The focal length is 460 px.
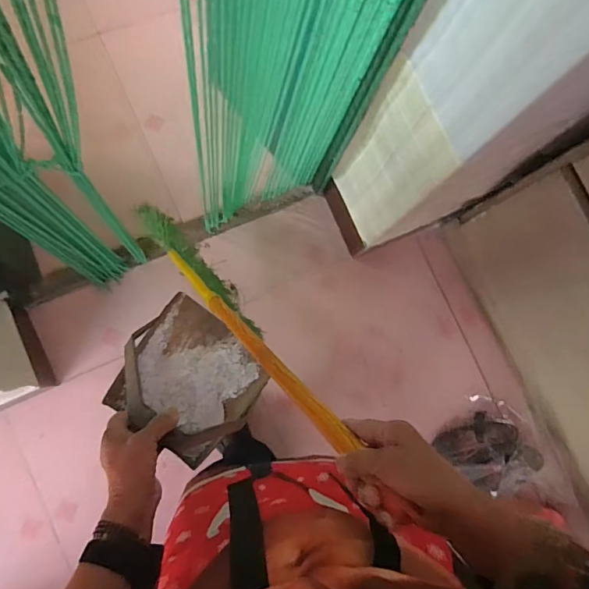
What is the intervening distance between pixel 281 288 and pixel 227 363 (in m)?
0.280

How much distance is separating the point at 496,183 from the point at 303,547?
3.074 ft

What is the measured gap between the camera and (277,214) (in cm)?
130.9

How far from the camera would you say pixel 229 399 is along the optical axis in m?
0.985

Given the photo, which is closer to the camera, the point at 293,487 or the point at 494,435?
the point at 293,487

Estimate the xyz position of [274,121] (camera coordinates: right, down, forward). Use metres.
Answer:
(-0.036, -0.313, 0.836)

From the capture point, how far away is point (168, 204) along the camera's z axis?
122.0 cm

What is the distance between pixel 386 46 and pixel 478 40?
0.170 metres

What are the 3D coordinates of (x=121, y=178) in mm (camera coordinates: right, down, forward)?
(-448, -300, 1174)

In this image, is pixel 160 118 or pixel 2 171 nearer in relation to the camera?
pixel 2 171

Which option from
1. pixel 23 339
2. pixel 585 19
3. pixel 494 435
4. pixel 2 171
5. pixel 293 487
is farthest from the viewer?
pixel 494 435

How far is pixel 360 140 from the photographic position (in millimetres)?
1008

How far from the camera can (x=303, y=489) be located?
0.710 m

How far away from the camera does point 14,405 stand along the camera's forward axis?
3.542 ft

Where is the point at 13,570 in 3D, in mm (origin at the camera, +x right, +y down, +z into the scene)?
(-664, 653, 1050)

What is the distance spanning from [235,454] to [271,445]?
105 millimetres

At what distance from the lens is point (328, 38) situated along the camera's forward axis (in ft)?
2.168

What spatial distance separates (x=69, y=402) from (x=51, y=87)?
2.788ft

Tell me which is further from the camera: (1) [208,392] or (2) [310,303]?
(2) [310,303]

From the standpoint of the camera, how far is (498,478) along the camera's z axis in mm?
1185

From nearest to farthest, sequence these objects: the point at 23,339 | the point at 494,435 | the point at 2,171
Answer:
the point at 2,171 < the point at 23,339 < the point at 494,435

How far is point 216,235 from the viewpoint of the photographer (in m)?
1.263

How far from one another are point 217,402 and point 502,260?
761 millimetres
